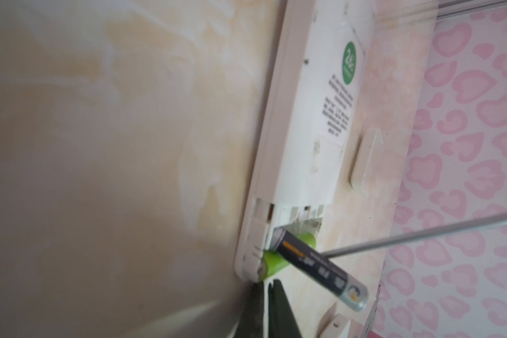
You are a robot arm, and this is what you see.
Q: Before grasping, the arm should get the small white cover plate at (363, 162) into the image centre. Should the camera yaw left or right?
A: Right
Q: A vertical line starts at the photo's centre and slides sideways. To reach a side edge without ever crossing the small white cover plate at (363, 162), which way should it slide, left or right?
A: Left
